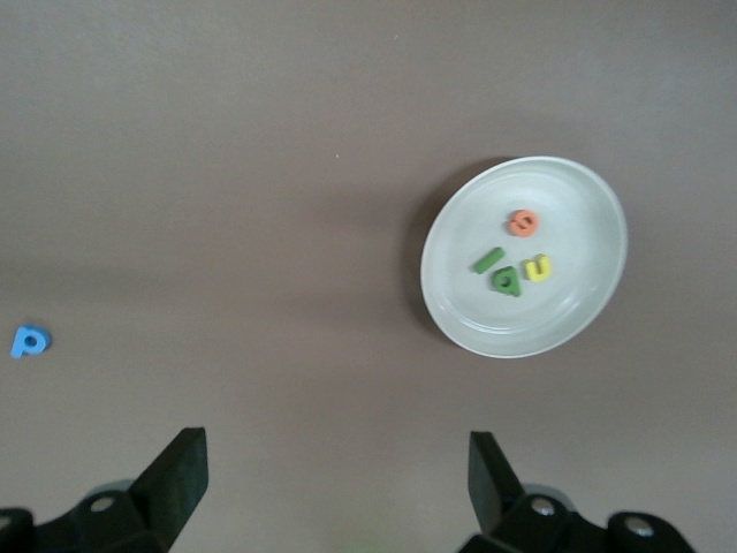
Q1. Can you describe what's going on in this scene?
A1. The camera looks down on a plain grayish-brown surface with a round white plate on the right, holding a few small letter-shaped pieces in orange, yellow and green. A blue letter P lies by itself near the left edge. Two black gripper fingers reach in from the bottom, and neither is touching the plate or the letters.

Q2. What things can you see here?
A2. I can see a white plate, an orange letter, a yellow letter, two green pieces, a blue letter and two black gripper fingers.

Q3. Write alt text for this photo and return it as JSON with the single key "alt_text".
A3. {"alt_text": "Overhead view of a white plate holding small colorful letters, with a blue letter off to the left and two black gripper fingers at the bottom."}

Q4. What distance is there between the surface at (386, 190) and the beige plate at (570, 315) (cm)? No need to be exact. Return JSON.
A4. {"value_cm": 23}

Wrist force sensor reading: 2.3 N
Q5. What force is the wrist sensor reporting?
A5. The wrist sensor is reporting 2.3 N.

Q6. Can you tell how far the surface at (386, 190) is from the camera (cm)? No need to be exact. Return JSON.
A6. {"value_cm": 40}

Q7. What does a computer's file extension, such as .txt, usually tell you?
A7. It usually tells you what type of file it is and which programs are likely to open it.

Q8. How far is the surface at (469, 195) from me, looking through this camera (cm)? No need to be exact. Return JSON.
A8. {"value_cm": 40}

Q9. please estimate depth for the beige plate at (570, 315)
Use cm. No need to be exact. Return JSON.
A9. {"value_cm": 45}

